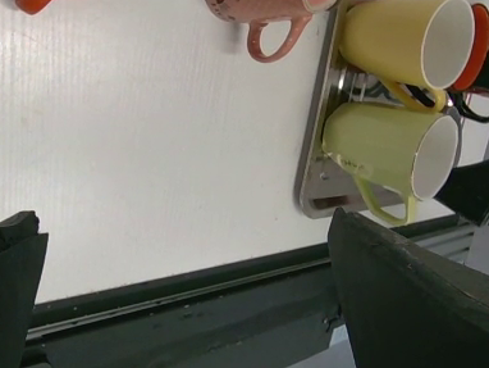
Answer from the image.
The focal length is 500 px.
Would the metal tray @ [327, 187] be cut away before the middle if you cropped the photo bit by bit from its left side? no
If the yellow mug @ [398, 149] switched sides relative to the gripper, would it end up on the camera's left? yes
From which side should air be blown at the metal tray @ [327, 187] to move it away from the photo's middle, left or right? left
